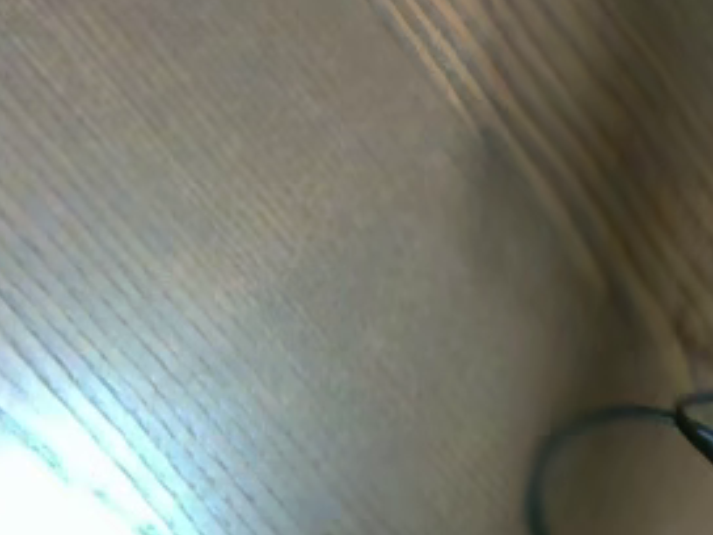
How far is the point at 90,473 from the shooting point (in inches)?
12.44

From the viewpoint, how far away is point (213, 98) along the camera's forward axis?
12.68 inches

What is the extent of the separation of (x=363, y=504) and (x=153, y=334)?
9.8 cm

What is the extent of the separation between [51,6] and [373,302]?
0.149 metres

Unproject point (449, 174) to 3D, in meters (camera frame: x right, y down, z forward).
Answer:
(0.036, -0.035, 0.327)

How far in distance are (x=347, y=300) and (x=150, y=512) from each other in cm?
10.3

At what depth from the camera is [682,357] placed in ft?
1.088

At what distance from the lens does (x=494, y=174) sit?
1.077ft

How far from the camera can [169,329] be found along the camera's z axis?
319 millimetres

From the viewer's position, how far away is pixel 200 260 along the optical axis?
320mm

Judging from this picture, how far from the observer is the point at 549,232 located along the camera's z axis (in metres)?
0.329

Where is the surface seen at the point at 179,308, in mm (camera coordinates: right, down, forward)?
(-61, 15, 319)

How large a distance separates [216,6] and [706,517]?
0.275 metres

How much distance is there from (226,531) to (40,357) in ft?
0.290

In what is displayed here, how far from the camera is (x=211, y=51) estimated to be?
0.322 metres

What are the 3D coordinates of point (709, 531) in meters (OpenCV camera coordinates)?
(0.146, 0.110, 0.331)

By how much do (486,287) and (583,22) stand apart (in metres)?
0.112

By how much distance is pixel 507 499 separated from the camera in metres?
0.325
